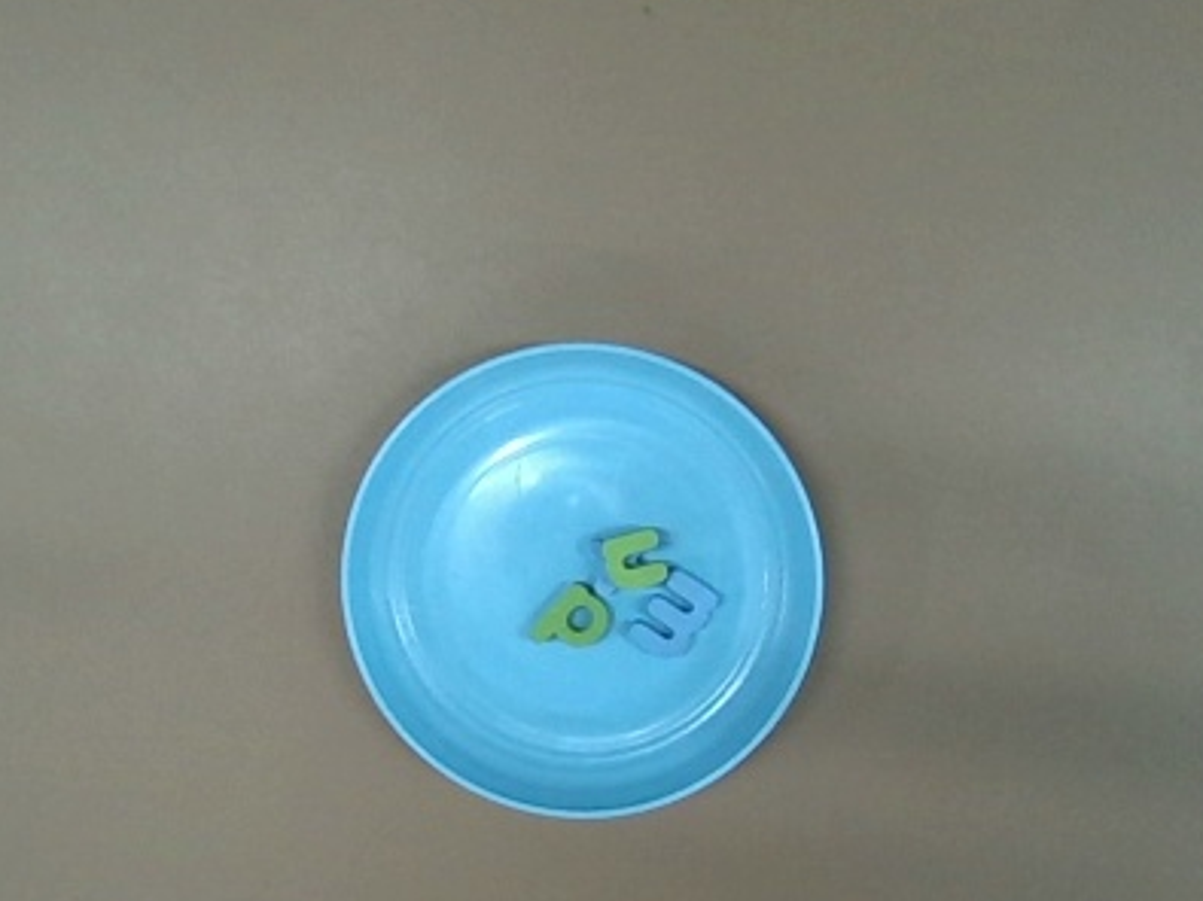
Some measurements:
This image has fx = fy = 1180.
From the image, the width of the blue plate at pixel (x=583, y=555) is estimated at 20 centimeters.
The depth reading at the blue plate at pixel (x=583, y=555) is 51 centimeters.
